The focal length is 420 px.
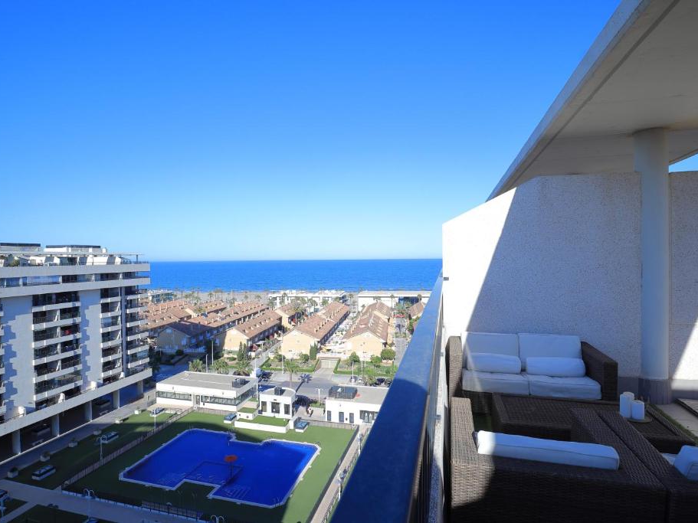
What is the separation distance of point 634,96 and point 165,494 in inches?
582

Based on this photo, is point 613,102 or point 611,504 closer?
point 611,504

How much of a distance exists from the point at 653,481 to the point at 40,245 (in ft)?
74.4

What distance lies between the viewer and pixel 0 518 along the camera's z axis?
36.6 feet

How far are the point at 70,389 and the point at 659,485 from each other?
70.1 ft

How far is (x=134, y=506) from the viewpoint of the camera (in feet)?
38.8

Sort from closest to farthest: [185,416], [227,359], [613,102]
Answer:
[613,102] → [185,416] → [227,359]

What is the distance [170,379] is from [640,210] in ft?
71.0

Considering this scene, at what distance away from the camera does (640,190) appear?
15.5 feet

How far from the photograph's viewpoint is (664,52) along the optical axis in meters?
2.61

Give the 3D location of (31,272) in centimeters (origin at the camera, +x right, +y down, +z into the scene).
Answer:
(-1285, 43, 1634)

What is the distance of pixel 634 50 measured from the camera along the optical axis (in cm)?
257

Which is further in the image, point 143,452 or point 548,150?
point 143,452

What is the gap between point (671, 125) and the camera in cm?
429

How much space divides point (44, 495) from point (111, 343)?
843 centimetres

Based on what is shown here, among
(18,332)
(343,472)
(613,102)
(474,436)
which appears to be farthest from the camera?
(18,332)

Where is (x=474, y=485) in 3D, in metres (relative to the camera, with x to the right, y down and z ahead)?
(0.57, 1.02, 1.93)

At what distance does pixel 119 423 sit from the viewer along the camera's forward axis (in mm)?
18296

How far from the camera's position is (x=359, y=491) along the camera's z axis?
0.61m

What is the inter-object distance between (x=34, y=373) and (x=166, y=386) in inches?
229

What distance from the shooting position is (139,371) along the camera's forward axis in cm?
2178

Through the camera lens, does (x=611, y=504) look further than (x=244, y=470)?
No

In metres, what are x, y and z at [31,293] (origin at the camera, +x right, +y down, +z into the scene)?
(-12.72, 1.29, 16.22)
